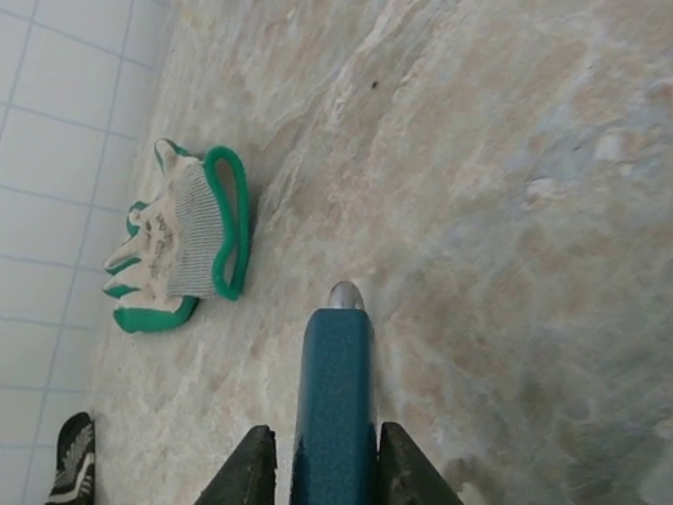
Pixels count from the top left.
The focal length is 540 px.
(1) Determine the distance from the point at (226, 333) to the point at (589, 171). (Unit: centimeters)
Solution: 18.1 centimetres
(2) Of the two, the point at (274, 3) and the point at (113, 480), which is closest to the camera?
Solution: The point at (274, 3)
(3) Need to know if the point at (467, 344) is further from the camera than the point at (226, 333).
Solution: No
(4) Report the depth value at the point at (297, 238). (Unit: centimeters)
Solution: 20.7 centimetres
